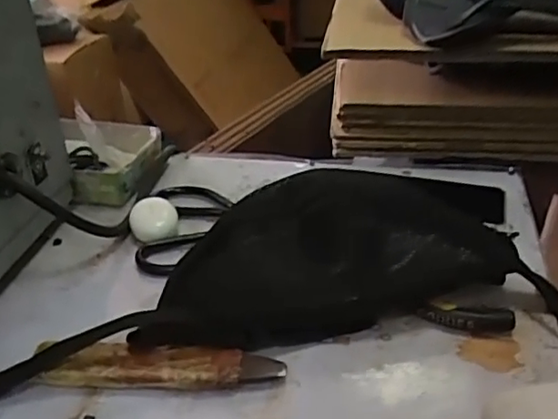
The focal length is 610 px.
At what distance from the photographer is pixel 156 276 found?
544 millimetres

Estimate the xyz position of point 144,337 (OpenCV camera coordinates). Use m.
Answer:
(-0.101, 0.095, 0.450)

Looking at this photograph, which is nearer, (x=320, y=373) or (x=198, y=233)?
(x=320, y=373)

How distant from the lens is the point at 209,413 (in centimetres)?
41.6

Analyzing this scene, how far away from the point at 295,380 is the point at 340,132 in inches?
13.15

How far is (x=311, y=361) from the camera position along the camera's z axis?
450 mm

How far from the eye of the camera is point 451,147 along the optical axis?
2.199 ft

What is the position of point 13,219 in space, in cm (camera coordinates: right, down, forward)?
(-24.0, 0.9, 54.0)

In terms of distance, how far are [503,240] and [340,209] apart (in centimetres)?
12.7

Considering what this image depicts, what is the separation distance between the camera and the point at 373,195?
1.711 ft

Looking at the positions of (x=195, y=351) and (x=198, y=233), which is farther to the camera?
(x=198, y=233)

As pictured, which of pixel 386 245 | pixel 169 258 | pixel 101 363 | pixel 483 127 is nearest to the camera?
pixel 101 363

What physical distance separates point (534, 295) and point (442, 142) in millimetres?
226

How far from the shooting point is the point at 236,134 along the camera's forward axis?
1084mm

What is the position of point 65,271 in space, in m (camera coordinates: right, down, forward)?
(-0.198, 0.058, 0.557)

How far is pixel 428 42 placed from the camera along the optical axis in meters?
0.61

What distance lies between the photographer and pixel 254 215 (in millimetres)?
487

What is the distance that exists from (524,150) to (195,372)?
0.44 meters

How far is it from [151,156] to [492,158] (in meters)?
0.38

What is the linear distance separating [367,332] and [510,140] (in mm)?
313

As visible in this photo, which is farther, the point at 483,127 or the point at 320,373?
the point at 483,127

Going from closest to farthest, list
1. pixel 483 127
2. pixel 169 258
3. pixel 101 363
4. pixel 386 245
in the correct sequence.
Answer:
pixel 101 363, pixel 386 245, pixel 169 258, pixel 483 127

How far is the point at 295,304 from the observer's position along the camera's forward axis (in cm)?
46.3
